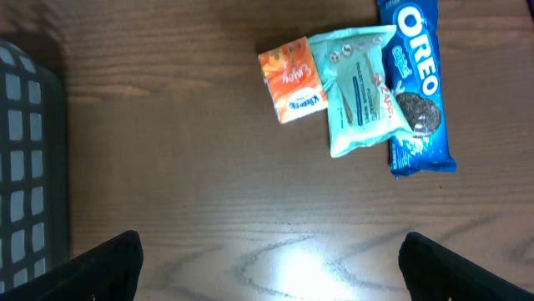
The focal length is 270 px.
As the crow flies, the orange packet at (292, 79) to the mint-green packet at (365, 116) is 8 cm.
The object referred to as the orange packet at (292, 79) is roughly 7 cm long.
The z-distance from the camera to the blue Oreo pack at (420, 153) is 27 cm.
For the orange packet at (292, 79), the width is 5 cm.
